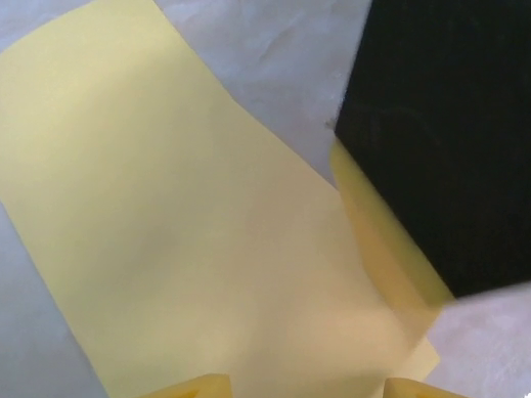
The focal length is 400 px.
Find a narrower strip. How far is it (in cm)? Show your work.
Position in the image: (188, 225)
Endpoints: (71, 330), (294, 153)
Span in the image = sqrt((294 - 71)^2 + (330 - 153)^2) = 285 px
Actual span: about 10.1 cm
Depth = focal length * actual span / span in the image = 400 * 10.1 / 285 = 14.2 cm
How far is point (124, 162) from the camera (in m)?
0.155
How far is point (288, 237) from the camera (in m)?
0.146
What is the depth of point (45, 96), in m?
0.163
